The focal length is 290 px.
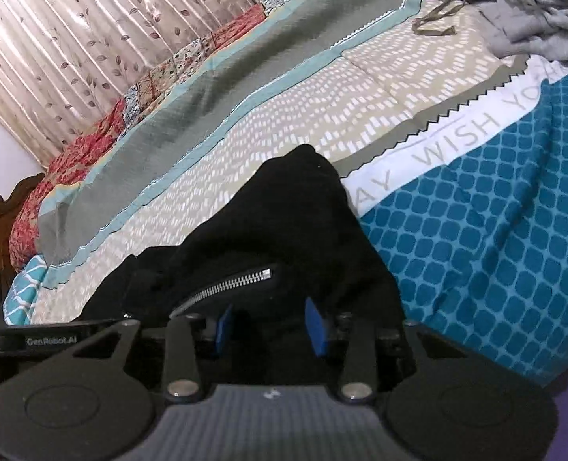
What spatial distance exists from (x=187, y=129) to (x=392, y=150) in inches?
22.12

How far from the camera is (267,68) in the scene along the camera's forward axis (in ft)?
1.82

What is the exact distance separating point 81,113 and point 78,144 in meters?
0.28

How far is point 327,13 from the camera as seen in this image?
1.605 ft

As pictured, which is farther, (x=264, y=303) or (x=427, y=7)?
(x=427, y=7)

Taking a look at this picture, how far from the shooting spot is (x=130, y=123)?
942mm

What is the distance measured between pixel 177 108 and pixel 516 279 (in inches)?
28.05

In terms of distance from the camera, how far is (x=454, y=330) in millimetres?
112

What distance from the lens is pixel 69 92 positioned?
1.09 metres

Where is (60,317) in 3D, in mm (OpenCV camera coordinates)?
(-530, 208, 531)

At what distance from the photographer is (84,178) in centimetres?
90.6

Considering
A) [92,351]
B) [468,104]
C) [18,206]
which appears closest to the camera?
[92,351]

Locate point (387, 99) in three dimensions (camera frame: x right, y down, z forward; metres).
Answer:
(0.103, -0.129, 0.259)

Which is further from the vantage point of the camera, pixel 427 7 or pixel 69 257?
pixel 69 257

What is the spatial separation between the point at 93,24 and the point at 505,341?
1.63 metres

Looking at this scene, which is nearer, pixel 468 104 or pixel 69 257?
pixel 468 104

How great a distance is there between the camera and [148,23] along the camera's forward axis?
978 millimetres

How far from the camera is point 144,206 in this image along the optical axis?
1.834 feet

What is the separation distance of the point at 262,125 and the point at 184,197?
0.553ft

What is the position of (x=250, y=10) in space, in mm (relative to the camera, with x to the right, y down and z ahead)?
(-117, -846, 891)

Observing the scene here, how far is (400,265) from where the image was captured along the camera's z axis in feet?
0.48

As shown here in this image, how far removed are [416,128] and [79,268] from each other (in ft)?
2.73

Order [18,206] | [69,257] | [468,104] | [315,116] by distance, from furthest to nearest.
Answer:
[18,206], [69,257], [315,116], [468,104]
